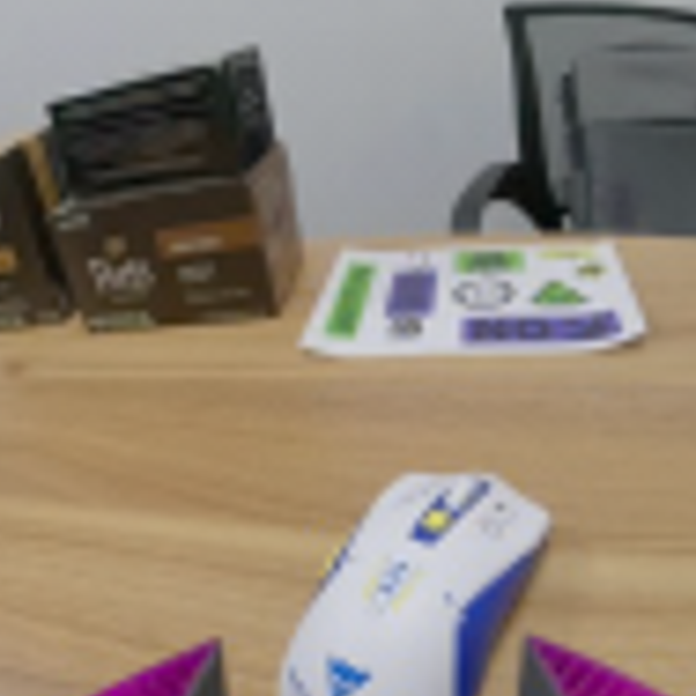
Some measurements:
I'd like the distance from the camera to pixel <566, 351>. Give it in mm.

345 mm

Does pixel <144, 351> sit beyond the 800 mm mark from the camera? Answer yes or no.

no

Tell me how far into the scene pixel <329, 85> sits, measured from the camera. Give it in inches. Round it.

61 in

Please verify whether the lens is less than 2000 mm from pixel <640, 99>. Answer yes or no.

yes

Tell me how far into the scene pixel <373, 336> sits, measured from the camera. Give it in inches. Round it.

15 in

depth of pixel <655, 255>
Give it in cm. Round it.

43 cm

